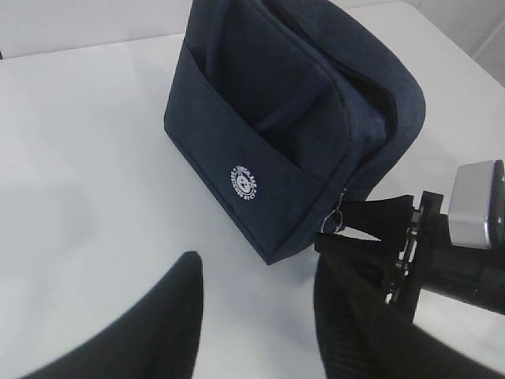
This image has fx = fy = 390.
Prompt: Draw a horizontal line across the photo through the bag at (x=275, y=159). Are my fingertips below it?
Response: Yes.

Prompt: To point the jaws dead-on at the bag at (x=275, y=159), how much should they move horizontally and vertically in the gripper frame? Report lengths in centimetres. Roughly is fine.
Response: The gripper should go 2 cm right and 3 cm down.

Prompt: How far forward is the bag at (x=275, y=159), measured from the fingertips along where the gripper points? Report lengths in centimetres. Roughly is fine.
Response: 20 cm or so.

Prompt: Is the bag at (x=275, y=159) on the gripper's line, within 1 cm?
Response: no

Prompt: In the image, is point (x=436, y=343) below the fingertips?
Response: Yes.

